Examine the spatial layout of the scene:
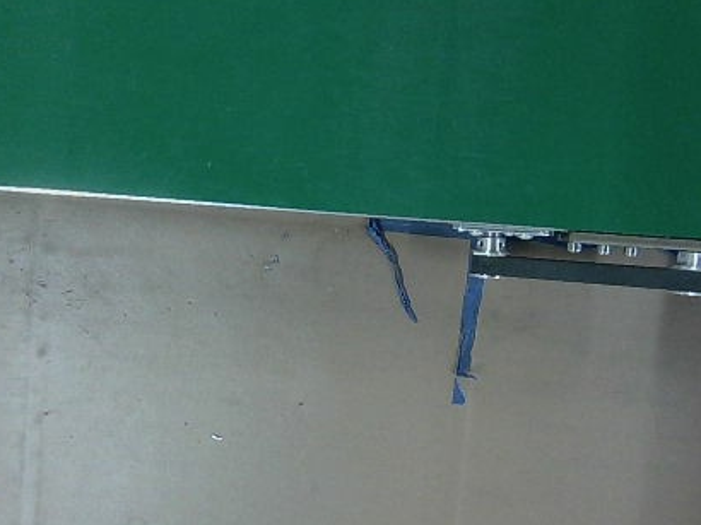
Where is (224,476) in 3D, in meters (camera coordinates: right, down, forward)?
(-0.074, 0.126, 0.465)

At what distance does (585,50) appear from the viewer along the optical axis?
0.379 meters

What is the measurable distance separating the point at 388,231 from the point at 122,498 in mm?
221

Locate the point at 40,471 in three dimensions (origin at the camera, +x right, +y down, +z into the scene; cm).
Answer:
(-18.1, 12.2, 46.9)

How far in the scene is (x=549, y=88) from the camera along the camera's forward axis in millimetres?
381

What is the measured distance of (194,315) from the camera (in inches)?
18.19

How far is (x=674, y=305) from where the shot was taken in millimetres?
452

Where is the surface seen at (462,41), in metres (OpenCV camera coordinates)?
(0.053, -0.104, 0.381)

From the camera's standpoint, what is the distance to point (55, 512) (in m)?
0.470

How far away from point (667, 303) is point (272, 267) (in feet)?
0.752

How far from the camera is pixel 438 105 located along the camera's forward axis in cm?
38.3

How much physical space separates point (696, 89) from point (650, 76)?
0.92 inches

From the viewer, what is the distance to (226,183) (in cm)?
38.6

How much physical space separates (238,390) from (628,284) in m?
0.225

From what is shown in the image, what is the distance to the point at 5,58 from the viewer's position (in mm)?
389

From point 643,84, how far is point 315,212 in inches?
6.64

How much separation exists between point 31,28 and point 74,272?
0.138 meters

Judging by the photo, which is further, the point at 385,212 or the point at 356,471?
the point at 356,471

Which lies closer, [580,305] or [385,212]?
[385,212]

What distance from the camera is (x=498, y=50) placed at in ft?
1.249
